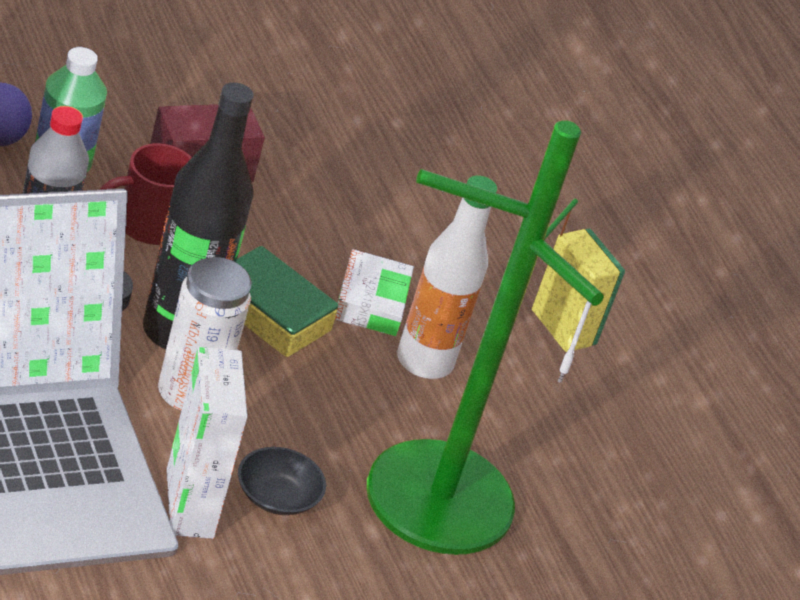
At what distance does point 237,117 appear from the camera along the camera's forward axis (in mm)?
2563

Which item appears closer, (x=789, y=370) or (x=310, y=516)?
(x=310, y=516)

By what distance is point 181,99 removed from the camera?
9.946 ft

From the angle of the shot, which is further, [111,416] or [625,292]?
[625,292]

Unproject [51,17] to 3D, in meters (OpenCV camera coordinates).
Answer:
(-0.391, -0.317, 3.088)

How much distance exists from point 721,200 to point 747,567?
1.890ft

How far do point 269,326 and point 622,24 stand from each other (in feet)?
2.63

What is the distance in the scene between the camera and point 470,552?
8.552 ft

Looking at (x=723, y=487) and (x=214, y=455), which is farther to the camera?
(x=723, y=487)

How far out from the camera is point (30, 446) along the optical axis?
100.97 inches

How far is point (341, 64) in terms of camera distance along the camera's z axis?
314.9cm

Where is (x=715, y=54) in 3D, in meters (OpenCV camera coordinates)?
(0.383, -0.298, 3.343)

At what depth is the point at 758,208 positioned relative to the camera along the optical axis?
123.20 inches

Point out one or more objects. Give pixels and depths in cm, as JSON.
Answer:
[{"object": "sponge", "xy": [567, 302], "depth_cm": 256.6}, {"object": "mug", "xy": [149, 189], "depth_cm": 279.3}]

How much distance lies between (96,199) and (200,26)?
0.60 meters

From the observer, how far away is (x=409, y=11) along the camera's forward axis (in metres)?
3.26

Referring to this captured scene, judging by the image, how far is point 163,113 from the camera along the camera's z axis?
2901 mm

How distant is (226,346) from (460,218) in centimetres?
26.3
